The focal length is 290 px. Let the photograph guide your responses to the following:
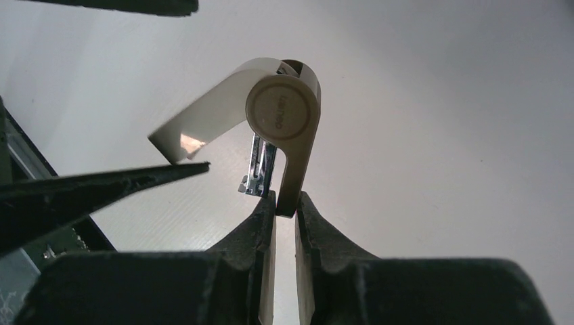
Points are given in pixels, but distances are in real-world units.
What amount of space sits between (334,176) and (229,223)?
0.396 ft

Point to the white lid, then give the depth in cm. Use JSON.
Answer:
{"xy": [204, 118], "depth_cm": 10.8}

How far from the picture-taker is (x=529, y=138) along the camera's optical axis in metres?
0.192

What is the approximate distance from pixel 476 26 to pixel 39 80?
17.94 inches

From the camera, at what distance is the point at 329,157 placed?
0.244 metres

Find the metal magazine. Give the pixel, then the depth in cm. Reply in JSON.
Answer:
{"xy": [260, 166], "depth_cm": 11.9}

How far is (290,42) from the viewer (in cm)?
23.5

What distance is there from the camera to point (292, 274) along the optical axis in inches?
11.06

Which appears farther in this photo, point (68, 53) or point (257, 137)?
point (68, 53)

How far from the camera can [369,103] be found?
0.223m

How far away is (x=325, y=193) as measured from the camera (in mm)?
251

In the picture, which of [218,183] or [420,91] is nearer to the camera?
[420,91]

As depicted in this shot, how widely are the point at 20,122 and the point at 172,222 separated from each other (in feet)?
0.856

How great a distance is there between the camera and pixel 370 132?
0.228 metres

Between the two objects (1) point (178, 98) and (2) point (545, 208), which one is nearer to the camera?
(2) point (545, 208)

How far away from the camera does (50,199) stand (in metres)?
0.084

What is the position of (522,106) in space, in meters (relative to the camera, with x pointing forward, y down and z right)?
(0.190, -0.037, 0.154)

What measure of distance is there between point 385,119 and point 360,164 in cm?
4.1

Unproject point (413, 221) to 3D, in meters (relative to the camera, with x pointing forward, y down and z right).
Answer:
(0.230, 0.046, 0.099)
